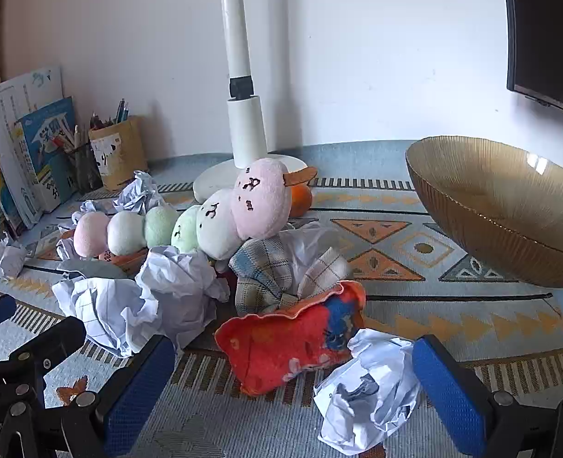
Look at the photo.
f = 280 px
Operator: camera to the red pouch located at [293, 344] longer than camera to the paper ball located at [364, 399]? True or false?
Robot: true
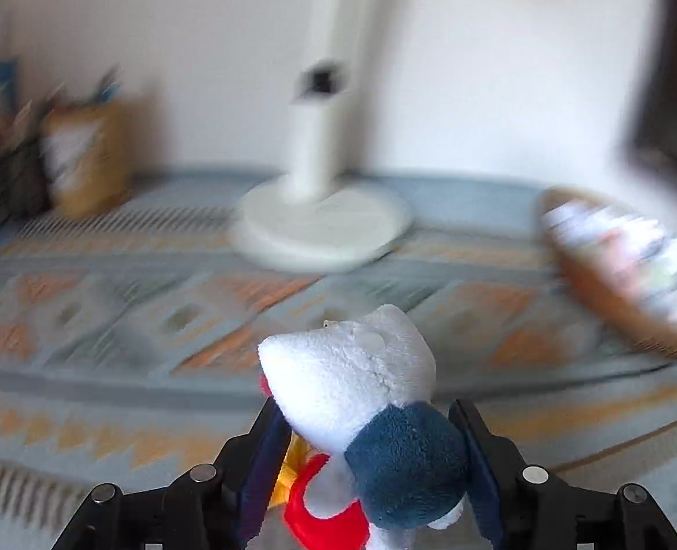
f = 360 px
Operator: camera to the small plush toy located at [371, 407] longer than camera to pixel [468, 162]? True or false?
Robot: false
